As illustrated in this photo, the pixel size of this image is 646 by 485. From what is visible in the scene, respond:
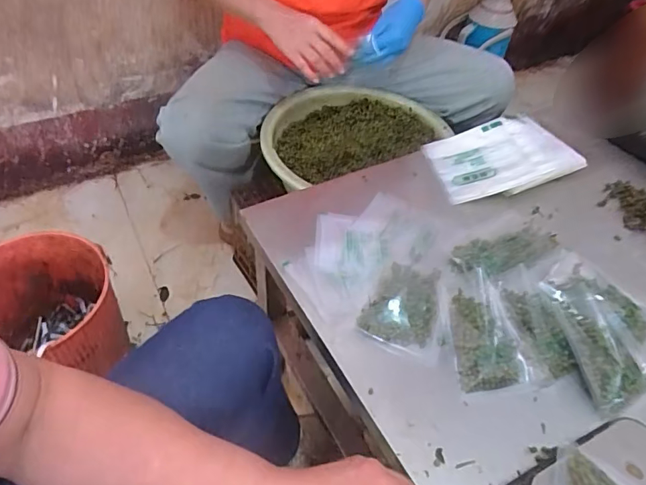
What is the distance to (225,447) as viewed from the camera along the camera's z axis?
0.378m

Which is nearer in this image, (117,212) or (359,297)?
(359,297)

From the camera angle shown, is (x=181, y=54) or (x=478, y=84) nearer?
(x=478, y=84)

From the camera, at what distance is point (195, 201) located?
4.393ft

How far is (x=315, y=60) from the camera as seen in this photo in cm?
88.2

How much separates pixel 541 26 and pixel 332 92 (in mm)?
1619

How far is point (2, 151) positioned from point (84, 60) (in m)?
0.367

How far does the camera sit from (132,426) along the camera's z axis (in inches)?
14.28

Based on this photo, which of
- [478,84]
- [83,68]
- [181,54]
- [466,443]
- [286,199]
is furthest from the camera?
[181,54]

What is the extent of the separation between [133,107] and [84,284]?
0.591 m

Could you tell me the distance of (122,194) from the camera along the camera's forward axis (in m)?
1.375

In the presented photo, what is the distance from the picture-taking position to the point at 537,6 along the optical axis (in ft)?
6.705

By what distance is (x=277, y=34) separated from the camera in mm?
861

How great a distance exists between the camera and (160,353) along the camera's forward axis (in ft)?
1.474

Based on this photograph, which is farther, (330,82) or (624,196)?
(330,82)

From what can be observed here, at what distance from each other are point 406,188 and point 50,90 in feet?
3.466

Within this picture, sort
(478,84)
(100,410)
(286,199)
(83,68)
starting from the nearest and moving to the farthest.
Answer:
(100,410)
(286,199)
(478,84)
(83,68)

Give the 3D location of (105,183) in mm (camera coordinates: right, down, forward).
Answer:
(-655, -178, 1380)

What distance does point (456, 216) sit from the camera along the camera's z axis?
688 millimetres

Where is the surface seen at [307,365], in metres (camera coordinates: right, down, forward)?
(-0.025, 0.198, 0.762)

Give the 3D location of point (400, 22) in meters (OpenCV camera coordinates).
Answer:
(0.148, -0.423, 0.901)

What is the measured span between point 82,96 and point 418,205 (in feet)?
3.471

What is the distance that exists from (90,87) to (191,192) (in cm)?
39.3
